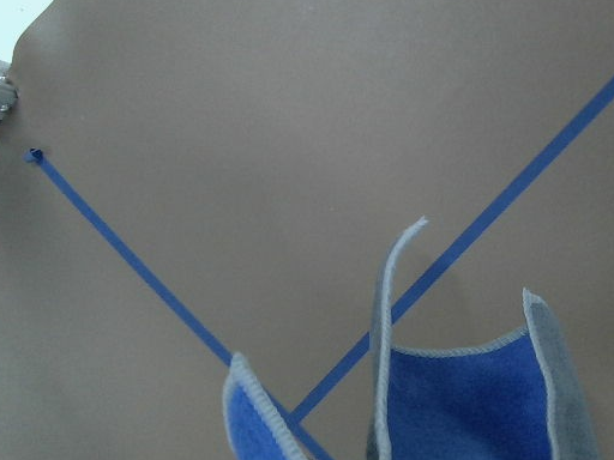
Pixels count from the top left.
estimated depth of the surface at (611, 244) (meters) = 0.361
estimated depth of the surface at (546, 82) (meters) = 0.375
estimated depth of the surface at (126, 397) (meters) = 0.481
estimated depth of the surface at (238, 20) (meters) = 0.448
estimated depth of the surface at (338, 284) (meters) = 0.421
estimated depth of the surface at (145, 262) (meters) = 0.475
